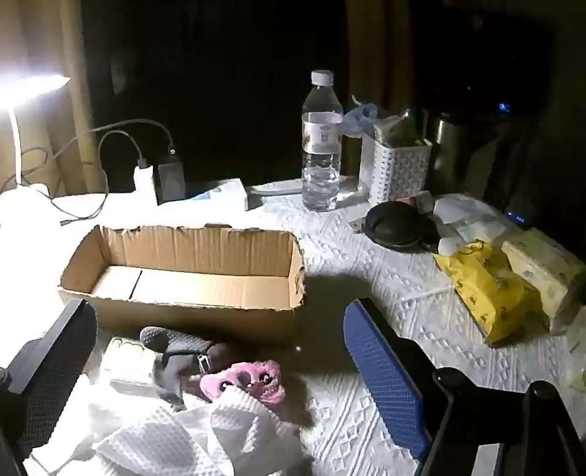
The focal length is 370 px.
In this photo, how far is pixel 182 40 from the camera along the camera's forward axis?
76.9 cm

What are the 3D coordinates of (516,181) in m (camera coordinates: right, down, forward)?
(1.195, -0.255, 1.651)

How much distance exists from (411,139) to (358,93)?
0.570 metres

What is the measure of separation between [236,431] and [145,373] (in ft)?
0.386

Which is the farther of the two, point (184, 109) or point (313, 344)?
point (184, 109)

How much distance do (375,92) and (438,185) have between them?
0.572 metres

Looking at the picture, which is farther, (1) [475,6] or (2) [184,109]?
(1) [475,6]

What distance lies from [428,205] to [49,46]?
0.735m

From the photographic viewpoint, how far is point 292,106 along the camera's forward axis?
3.311 ft

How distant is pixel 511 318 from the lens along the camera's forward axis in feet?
1.228

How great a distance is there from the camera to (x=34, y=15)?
1.447 ft

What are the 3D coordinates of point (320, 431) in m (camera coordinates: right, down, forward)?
(0.033, 0.179, 0.306)

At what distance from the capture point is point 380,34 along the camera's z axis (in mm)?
966

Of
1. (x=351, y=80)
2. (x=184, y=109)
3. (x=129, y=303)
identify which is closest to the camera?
(x=129, y=303)

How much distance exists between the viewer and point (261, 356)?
371 millimetres

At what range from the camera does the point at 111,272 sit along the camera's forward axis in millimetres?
441

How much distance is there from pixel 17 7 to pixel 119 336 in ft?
1.933

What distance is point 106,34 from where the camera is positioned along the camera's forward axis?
0.626m

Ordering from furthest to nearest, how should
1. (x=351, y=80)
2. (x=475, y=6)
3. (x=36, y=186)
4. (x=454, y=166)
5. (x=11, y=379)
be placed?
(x=475, y=6) → (x=351, y=80) → (x=454, y=166) → (x=36, y=186) → (x=11, y=379)

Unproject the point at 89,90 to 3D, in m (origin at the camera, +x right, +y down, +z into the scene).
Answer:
(-0.407, -0.298, 0.613)

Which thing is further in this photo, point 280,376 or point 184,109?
point 184,109

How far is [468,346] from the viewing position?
387mm

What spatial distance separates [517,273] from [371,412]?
0.876ft
